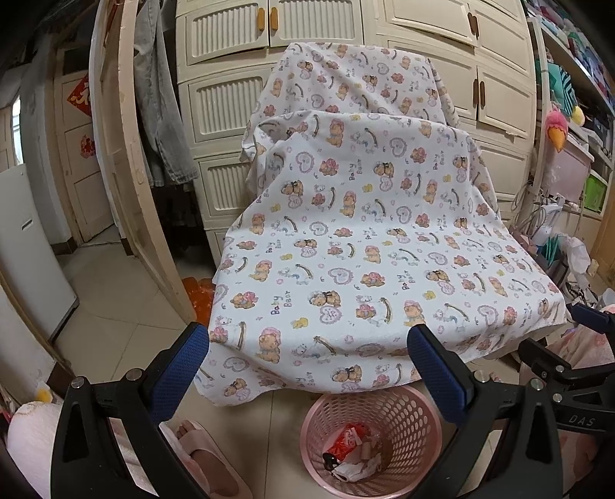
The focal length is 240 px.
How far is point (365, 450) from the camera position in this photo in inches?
15.82

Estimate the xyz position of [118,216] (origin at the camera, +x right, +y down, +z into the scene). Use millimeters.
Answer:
(-1085, -228, 1031)

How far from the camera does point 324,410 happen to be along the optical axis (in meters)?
0.377

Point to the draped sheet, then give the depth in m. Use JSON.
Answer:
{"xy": [369, 245], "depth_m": 0.372}

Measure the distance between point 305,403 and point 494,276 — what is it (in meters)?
0.531

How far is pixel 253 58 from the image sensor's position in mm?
441

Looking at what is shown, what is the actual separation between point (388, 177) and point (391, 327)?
0.270 metres

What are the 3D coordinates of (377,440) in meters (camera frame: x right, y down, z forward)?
(0.171, 0.446, 0.421)

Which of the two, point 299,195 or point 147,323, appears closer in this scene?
point 299,195

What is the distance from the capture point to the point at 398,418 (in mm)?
384

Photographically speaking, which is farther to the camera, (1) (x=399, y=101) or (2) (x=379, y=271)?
(1) (x=399, y=101)

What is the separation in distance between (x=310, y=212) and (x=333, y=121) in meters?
0.166

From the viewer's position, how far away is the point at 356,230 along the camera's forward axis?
0.416m

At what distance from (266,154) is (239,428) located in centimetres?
63.5

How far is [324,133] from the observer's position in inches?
13.67

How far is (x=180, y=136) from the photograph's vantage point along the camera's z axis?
503mm

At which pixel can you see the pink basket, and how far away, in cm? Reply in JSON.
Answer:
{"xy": [423, 407], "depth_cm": 32.4}

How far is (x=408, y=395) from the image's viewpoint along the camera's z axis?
35.4cm
